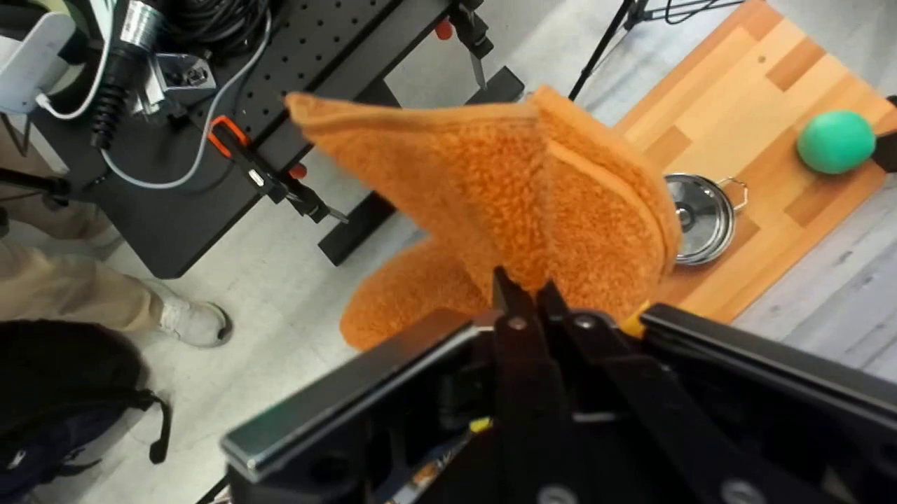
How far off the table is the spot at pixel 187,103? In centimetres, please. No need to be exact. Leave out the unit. 16
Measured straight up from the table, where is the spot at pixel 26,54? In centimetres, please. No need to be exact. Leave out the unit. 22
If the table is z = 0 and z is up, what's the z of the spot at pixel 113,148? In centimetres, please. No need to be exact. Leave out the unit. 15
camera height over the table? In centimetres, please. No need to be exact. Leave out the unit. 59
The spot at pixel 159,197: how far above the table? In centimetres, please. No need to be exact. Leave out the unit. 14
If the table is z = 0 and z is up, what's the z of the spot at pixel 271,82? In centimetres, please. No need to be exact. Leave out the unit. 14
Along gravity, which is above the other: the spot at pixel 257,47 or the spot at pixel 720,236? spot at pixel 257,47
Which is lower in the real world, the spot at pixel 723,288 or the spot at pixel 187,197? spot at pixel 723,288
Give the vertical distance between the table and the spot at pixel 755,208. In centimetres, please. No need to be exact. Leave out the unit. 0
